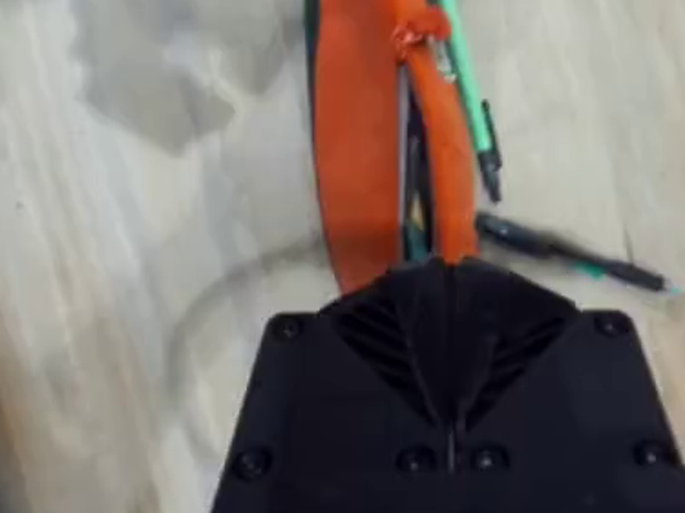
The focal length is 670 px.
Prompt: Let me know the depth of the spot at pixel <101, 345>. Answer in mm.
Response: 427

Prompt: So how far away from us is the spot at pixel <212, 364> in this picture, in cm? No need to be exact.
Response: 42

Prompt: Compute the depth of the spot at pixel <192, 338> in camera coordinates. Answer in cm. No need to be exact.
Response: 42

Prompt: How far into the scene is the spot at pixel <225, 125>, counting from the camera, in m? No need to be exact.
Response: 0.41

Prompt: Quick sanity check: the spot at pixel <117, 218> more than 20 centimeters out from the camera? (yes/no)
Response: Yes

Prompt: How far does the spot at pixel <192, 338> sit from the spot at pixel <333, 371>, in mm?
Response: 299

